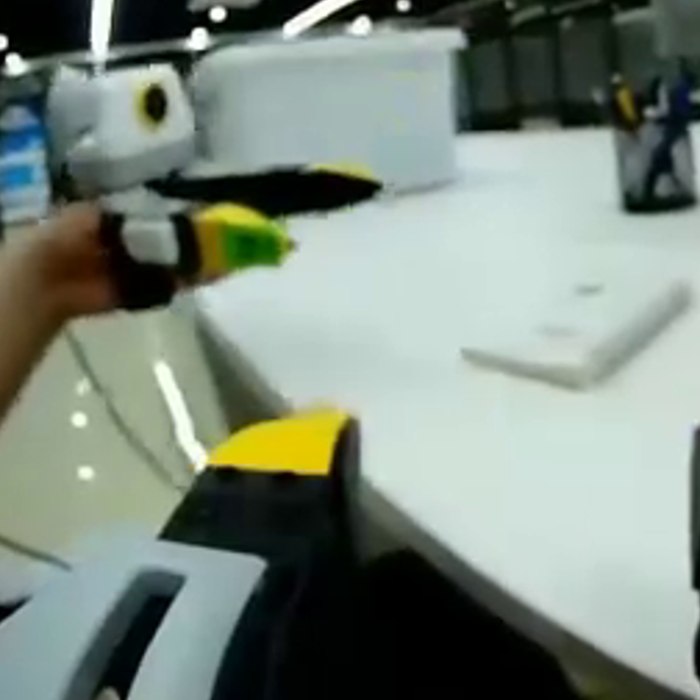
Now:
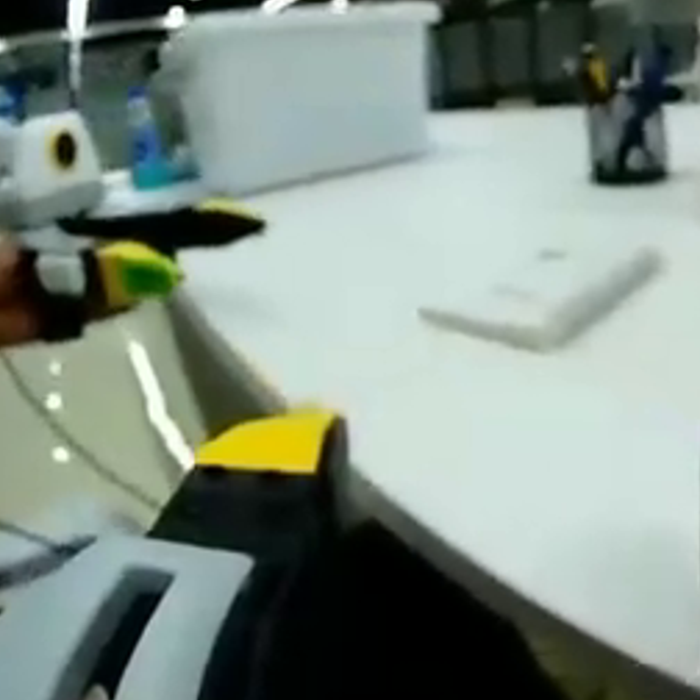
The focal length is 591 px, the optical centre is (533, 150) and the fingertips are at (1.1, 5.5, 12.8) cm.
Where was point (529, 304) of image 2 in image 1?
[566, 342]
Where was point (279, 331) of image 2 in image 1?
[320, 367]
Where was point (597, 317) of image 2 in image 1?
[633, 354]
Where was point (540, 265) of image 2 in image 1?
[575, 300]
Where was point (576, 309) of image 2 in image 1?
[612, 347]
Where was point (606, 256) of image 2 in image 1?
[640, 290]
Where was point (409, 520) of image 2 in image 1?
[449, 554]
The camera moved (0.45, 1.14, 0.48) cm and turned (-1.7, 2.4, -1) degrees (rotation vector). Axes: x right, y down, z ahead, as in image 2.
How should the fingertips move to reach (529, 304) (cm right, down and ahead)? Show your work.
Same point in image 1: (566, 342)
Lens distortion: too large to triangulate
Estimated depth: about 27.1 cm
Right of the camera = (x - centre x) * depth / focal length = (529 - 533) * 27.1 / 591 = -0.2 cm
Down from the camera = (y - centre y) * depth / focal length = (304 - 150) * 27.1 / 591 = 7.1 cm
From the fingertips = (right, down, depth) - fingertips = (-0.2, 7.1, 27.1) - (1.1, 5.5, 12.8) = (-1.3, 1.6, 14.3) cm
If I closed now, would that point be between the fingertips? no
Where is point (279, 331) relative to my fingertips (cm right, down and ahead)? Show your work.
Same point in image 1: (320, 367)
Lens distortion: too large to triangulate
Estimated depth: about 28.7 cm
Right of the camera: about -13.7 cm
Down from the camera: about 9.8 cm
From the fingertips = (right, down, depth) - fingertips = (-13.7, 9.8, 28.7) - (1.1, 5.5, 12.8) = (-14.8, 4.3, 15.9) cm
If I closed now, would that point be between the fingertips? no
